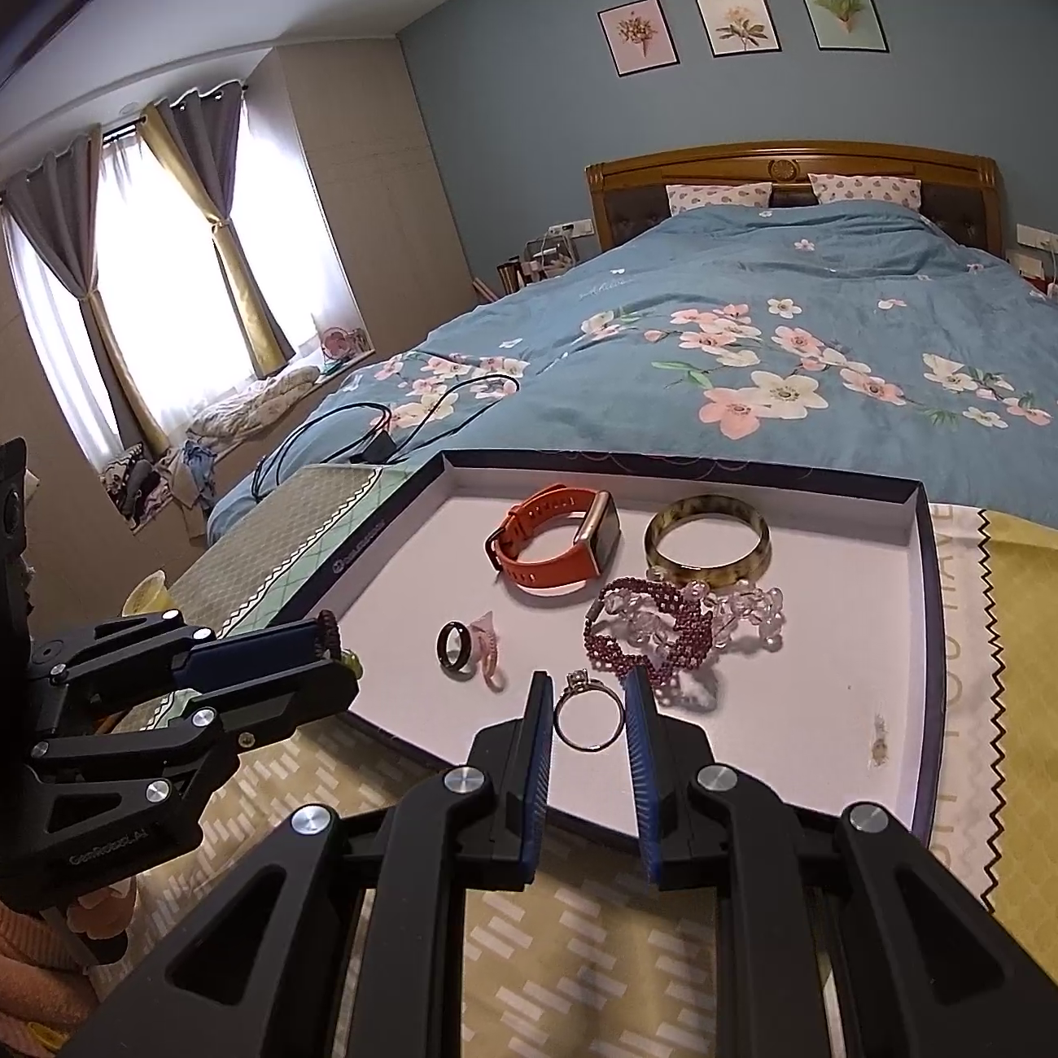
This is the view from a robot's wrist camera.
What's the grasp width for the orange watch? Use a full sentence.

A gripper closing on the orange watch needs an opening of about 2.7 inches.

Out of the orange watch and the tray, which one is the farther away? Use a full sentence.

Comparing how far the orange watch and the tray are from the camera, the farther is the orange watch.

